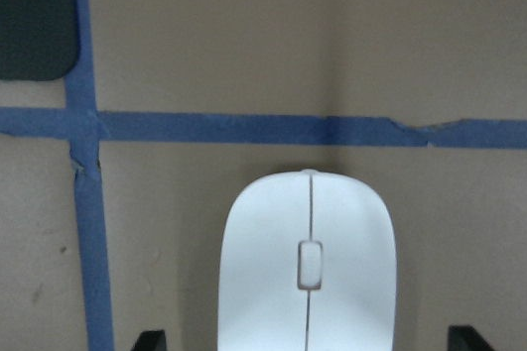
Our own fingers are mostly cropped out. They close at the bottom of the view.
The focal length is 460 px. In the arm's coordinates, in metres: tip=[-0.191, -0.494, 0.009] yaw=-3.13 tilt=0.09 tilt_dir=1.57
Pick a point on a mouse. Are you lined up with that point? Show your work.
Mouse: pixel (306, 305)
Spot straight below the gripper: (303, 338)
Error right in the picture ≈ 0.000 m
Error up in the picture ≈ 0.017 m
Picture right, in the arm's axes = (cos(yaw), sin(yaw)) = (cos(-3.13), sin(-3.13)) = (-1.000, -0.012)
Picture up, in the arm's axes = (-sin(yaw), cos(yaw)) = (0.012, -1.000)
Move = error right * picture right + error up * picture up = 0.000 * (-1.000, -0.012) + 0.017 * (0.012, -1.000) = (0.000, -0.017) m
Goal = tip + move = (-0.191, -0.494) + (0.000, -0.017) = (-0.191, -0.511) m
Distance to move = sqrt(0.000^2 + (-0.017)^2) = 0.017 m
Lined up (within 0.02 m)? 0.017 < 0.02, so yes
